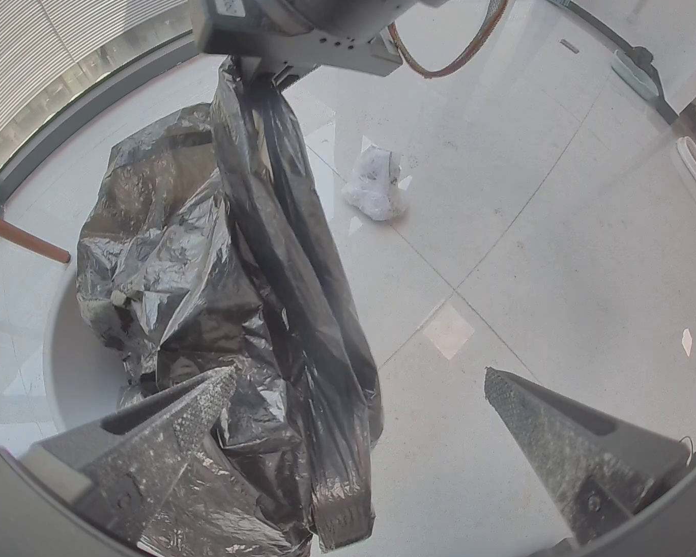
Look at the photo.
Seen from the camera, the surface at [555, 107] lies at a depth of 0.554 m.
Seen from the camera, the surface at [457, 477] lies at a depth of 0.341 m.
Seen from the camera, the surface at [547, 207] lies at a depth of 0.466 m.
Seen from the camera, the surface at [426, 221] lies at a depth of 0.454 m.
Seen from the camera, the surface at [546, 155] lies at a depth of 0.500 m.
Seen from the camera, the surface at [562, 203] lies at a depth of 0.469 m.
